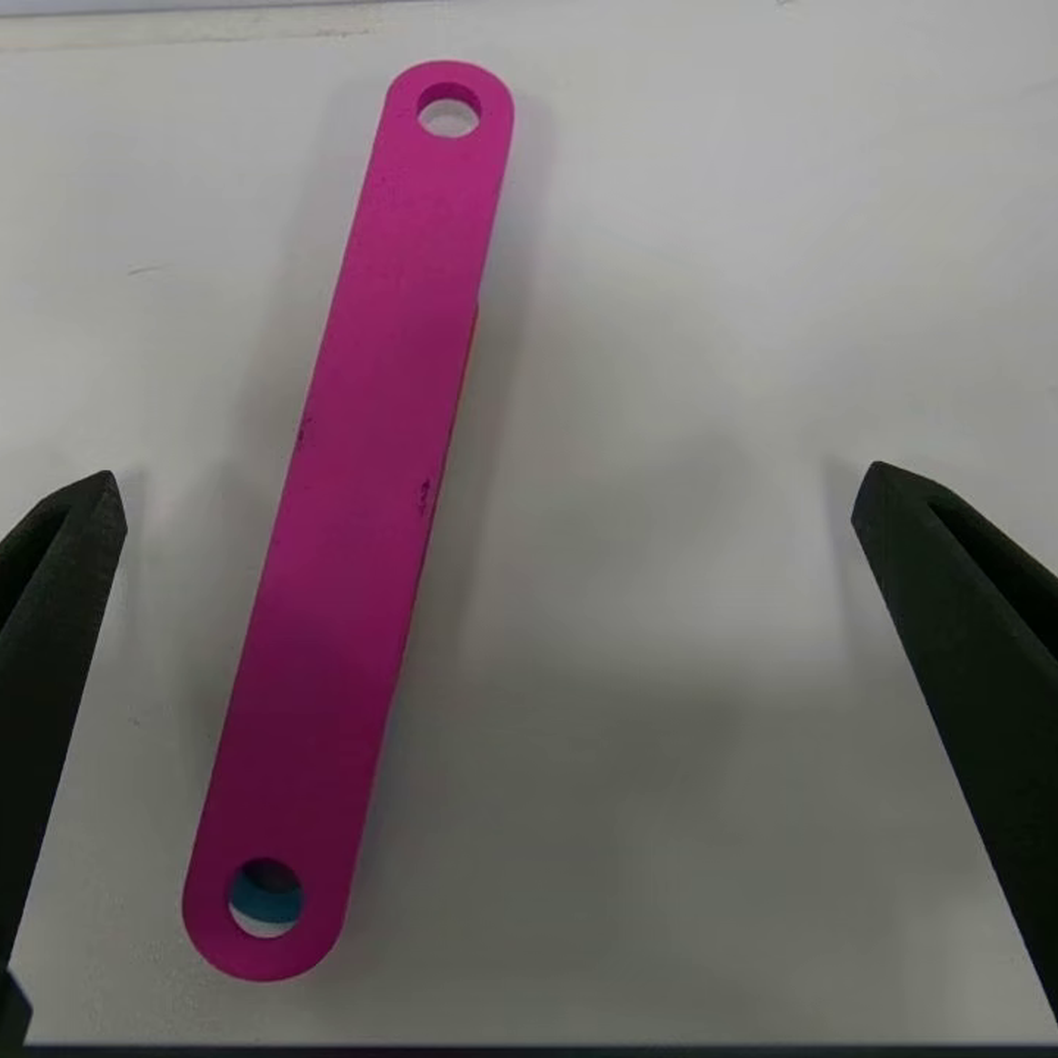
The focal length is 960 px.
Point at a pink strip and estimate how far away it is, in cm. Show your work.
Location: (322, 656)
Edges: (247, 977), (452, 62)
Size in the image = √((452 − 247)² + (977 − 62)²) = 938 px
Actual size ≈ 13.3 cm
Distance = focal length × actual size / size in the image = 960 × 13.3 / 938 = 13.6 cm
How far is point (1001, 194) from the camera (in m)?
0.159
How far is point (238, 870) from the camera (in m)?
0.118
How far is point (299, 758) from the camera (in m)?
0.121
